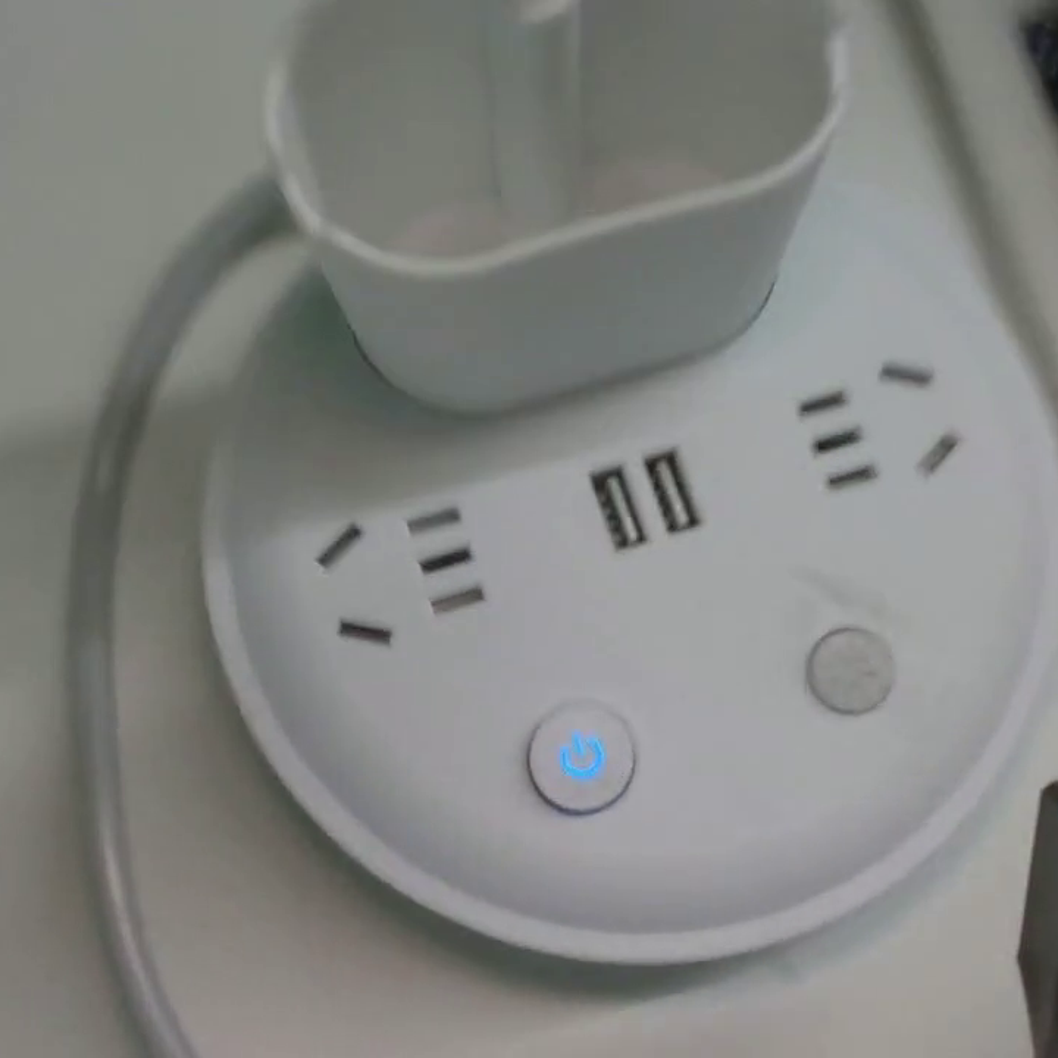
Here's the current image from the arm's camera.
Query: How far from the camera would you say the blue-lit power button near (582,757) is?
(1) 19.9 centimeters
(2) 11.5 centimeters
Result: 1
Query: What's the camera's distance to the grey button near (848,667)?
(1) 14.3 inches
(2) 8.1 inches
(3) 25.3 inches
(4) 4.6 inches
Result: 2
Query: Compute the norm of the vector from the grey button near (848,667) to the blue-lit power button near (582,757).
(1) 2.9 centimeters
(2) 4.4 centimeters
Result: 2
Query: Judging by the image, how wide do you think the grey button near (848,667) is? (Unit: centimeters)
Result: 1.4 centimeters.
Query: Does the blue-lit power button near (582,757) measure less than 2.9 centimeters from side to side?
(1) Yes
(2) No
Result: 1
